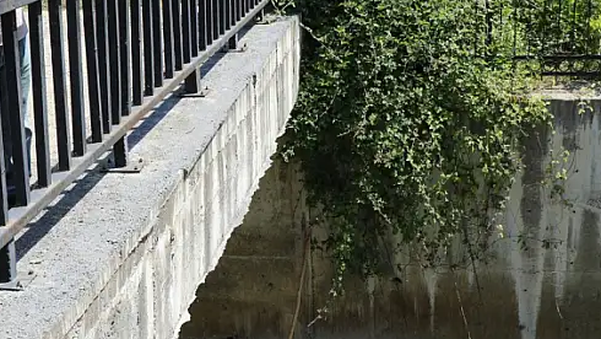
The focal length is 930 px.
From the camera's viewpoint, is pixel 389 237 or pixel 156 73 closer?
pixel 156 73

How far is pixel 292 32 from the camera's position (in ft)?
28.4

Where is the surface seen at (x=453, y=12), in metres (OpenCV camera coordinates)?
(1.53, -1.58, 9.50)

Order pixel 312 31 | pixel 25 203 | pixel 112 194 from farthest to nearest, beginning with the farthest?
1. pixel 312 31
2. pixel 112 194
3. pixel 25 203

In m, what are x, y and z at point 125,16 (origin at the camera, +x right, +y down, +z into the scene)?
(-0.81, -0.71, 4.22)

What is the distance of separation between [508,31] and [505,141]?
1.17m

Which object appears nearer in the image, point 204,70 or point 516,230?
point 204,70

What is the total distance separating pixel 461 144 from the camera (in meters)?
9.55

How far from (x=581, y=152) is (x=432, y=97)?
1.67 m

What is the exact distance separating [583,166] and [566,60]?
1143 mm

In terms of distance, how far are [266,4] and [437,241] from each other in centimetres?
317

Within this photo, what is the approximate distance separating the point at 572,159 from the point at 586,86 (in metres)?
0.77

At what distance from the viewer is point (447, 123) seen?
9473 millimetres

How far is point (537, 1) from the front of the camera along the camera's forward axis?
10197 mm

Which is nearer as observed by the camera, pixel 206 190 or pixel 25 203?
pixel 25 203

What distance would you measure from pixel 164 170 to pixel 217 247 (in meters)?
1.24

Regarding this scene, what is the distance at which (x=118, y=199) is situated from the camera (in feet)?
13.2

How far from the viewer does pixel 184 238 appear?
4.60 m

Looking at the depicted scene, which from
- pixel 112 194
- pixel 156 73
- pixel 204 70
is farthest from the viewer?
pixel 204 70

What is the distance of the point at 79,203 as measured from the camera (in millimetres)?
3997

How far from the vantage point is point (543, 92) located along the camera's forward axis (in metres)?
9.77

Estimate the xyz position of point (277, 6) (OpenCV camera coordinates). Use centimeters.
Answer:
(-23, -159, 905)

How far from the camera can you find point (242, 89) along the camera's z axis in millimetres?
6059
